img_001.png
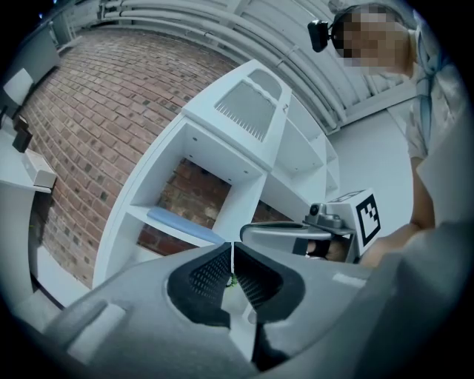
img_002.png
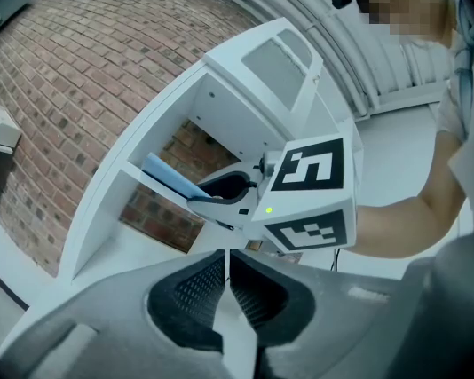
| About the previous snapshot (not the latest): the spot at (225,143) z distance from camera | 11.2 in |
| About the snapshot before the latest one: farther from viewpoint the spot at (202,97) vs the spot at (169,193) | The spot at (169,193) |
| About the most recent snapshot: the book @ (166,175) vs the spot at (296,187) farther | The book @ (166,175) |
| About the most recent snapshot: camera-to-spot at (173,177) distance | 6.2 in |
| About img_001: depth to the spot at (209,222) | 21.1 in |
